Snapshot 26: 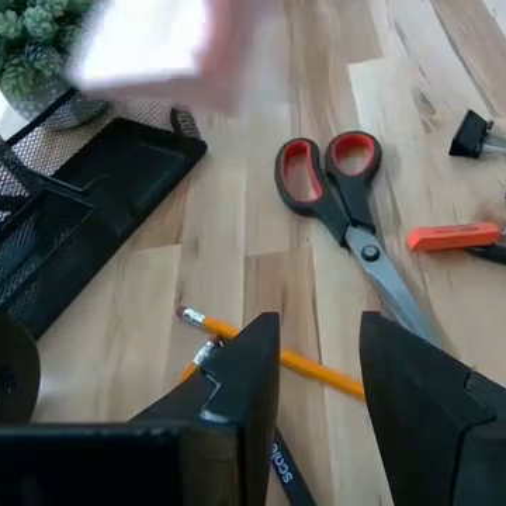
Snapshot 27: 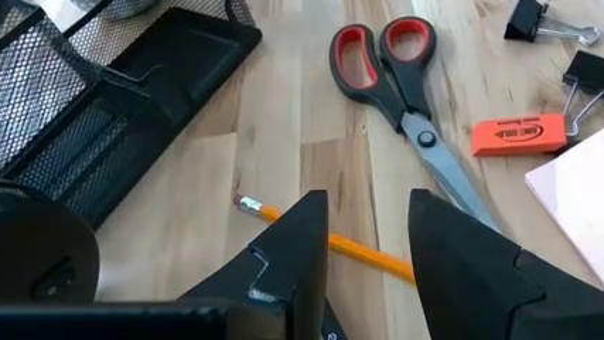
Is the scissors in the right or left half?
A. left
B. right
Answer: B
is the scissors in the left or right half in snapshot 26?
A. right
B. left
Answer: A
